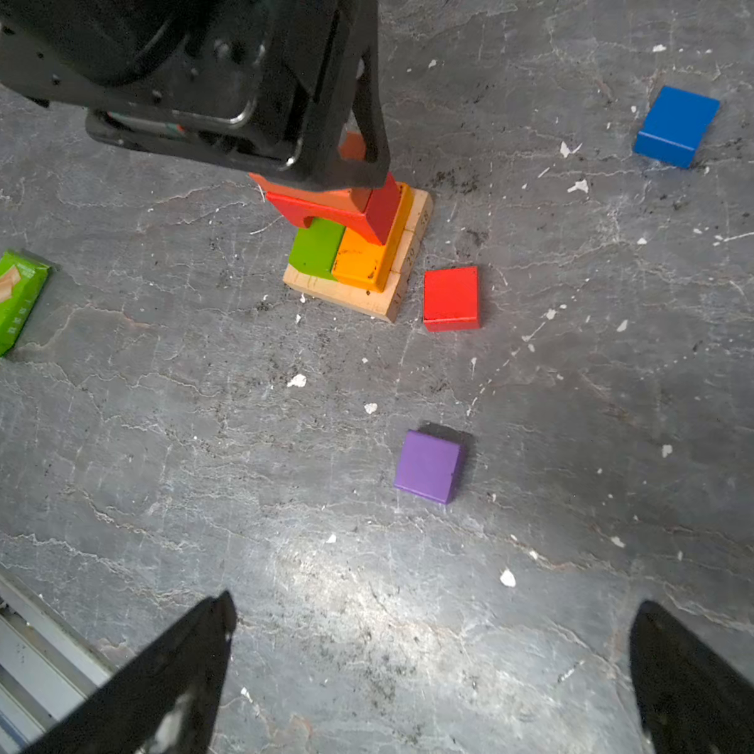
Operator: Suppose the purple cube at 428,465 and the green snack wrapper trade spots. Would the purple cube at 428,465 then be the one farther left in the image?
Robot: yes
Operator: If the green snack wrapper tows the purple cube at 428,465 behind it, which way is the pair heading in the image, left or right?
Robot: left
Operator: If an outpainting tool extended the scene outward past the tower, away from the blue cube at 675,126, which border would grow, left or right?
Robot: left
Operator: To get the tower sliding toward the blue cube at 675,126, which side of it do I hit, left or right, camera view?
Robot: left
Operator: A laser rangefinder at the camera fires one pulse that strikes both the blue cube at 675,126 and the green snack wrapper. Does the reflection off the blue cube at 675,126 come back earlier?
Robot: yes
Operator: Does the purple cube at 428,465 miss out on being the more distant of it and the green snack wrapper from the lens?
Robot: yes
